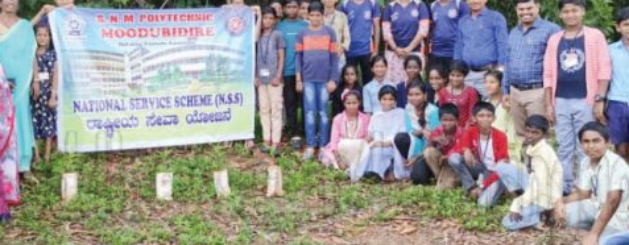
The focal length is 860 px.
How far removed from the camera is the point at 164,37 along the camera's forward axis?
26.9 ft

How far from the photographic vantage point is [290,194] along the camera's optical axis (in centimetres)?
695

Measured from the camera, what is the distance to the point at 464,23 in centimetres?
750

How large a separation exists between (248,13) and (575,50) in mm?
3326

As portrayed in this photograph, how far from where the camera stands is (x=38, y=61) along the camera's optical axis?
7368 millimetres

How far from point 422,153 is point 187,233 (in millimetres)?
2221

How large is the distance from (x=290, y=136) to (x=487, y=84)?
2424 mm

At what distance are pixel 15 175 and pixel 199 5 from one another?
4720mm

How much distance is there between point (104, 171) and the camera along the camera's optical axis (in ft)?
24.9

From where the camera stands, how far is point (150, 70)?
8.12m

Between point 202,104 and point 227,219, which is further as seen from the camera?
point 202,104

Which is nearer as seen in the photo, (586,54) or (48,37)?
(586,54)

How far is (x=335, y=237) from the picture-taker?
5827mm

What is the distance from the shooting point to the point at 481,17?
24.3 feet

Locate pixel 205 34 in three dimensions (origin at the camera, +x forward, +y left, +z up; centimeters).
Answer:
(833, 107, 86)

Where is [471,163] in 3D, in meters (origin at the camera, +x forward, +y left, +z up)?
(6.61, -1.19, -0.32)

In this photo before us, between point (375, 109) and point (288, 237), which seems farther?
point (375, 109)

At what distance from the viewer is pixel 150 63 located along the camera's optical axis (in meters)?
8.13

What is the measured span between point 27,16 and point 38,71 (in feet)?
7.62

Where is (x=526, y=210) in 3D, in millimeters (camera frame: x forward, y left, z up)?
(5902, -1436, -595)

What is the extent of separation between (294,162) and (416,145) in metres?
1.23
